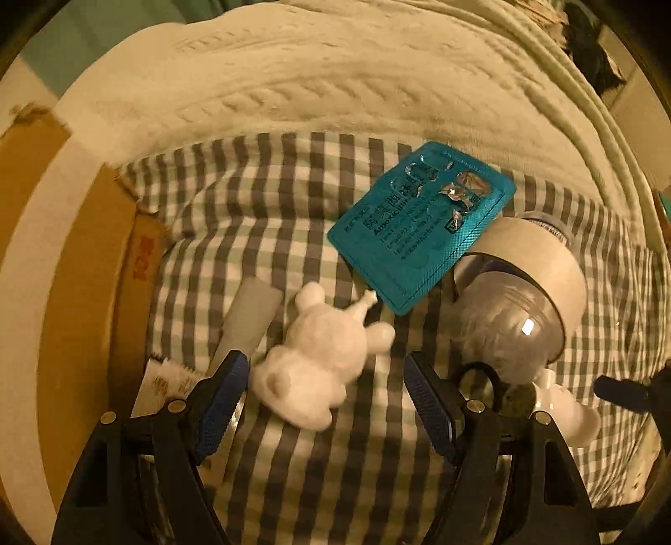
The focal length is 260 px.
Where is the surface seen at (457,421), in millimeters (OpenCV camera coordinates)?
(39, 44, 64)

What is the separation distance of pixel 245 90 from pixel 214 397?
20.1 cm

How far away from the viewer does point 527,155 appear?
124mm

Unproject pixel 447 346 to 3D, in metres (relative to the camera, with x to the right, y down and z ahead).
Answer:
(0.061, 0.036, 0.123)

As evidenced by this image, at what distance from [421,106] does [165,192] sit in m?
0.194

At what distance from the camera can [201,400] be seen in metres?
0.071

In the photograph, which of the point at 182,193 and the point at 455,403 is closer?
the point at 455,403

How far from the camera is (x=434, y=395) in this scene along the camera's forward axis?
3.02 inches

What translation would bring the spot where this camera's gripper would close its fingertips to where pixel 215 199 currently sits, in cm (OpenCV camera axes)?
(-7.2, -8.5, 1.5)

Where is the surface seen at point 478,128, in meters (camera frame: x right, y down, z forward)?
(0.102, -0.104, 0.134)

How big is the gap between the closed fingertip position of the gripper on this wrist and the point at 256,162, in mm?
122

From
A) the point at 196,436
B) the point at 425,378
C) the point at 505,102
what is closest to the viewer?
the point at 196,436

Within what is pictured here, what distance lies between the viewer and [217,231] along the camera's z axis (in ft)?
0.493

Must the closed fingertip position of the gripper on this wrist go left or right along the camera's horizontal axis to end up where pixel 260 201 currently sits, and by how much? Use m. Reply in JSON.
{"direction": "left", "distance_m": 0.043}

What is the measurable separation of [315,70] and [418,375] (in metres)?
0.220

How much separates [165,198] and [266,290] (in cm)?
10.8

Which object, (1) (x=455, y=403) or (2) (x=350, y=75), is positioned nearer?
(1) (x=455, y=403)

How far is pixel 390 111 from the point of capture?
0.509 feet

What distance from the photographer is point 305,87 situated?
0.512 feet

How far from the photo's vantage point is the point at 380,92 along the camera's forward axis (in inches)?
6.12

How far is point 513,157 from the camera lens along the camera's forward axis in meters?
0.128

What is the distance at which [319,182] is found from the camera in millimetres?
153

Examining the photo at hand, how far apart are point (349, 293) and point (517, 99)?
197 mm

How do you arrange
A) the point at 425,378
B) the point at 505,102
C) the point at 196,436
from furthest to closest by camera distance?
the point at 505,102 > the point at 425,378 > the point at 196,436

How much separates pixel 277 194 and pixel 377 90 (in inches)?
4.50

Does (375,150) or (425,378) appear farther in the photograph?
(375,150)
